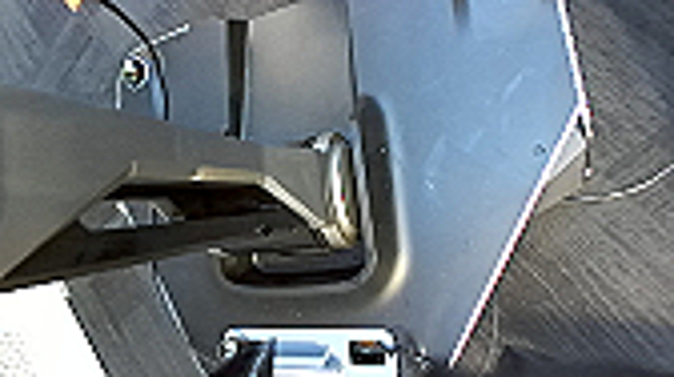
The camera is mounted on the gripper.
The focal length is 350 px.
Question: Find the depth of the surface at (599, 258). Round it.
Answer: ~0.52 m

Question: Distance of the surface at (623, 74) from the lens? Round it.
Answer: ~0.52 m

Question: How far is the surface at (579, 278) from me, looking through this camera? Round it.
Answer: ~0.53 m

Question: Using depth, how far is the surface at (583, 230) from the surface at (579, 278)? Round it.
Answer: ~0.08 m

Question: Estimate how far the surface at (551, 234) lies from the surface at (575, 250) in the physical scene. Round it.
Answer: ~0.04 m

